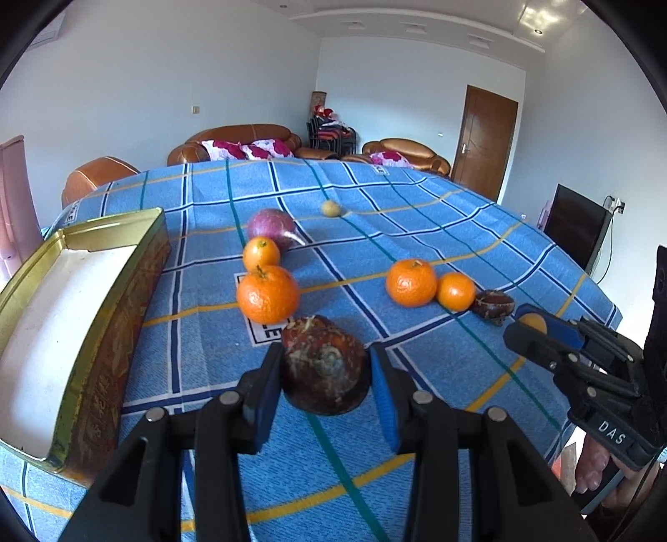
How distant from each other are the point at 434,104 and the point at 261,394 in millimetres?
4520

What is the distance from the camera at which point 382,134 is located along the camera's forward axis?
3.64 meters

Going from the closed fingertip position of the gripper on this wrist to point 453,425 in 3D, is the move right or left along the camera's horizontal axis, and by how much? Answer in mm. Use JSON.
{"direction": "right", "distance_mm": 39}

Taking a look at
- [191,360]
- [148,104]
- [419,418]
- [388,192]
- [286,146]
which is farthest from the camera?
[286,146]

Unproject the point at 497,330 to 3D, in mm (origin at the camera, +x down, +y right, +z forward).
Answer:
(44, 167, 205)

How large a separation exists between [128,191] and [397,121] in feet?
14.04

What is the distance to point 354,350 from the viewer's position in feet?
0.36

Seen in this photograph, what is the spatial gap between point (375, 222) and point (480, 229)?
196 millimetres

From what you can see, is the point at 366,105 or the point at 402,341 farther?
the point at 366,105

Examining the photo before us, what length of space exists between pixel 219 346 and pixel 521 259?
1.389 ft

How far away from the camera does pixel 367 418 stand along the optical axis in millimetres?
135

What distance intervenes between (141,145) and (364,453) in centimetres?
281.3

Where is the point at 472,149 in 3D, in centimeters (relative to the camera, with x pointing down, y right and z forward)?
(-220.3, 237.2, 321.2)

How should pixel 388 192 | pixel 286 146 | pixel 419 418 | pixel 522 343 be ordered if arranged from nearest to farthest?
pixel 419 418 → pixel 522 343 → pixel 388 192 → pixel 286 146

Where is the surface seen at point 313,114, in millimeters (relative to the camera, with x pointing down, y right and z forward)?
(-2788, -208, 3503)

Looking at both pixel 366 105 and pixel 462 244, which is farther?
pixel 366 105

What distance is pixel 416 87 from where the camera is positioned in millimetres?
2997

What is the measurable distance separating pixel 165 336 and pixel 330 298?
142 millimetres

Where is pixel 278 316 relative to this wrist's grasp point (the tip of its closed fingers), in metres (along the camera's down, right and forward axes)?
(-0.012, -0.034, 0.050)

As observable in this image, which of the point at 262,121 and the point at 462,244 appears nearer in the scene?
the point at 462,244

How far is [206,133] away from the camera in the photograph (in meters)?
2.20

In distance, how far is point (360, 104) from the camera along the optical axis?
11.504 ft

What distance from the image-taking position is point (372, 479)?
104 mm

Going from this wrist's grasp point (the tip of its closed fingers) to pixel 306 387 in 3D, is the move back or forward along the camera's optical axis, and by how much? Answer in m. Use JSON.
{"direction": "back", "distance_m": 0.031}

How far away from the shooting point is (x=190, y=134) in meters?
2.16

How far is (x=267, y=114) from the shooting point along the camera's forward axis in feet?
9.86

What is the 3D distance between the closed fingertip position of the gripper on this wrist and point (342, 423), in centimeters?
4.6
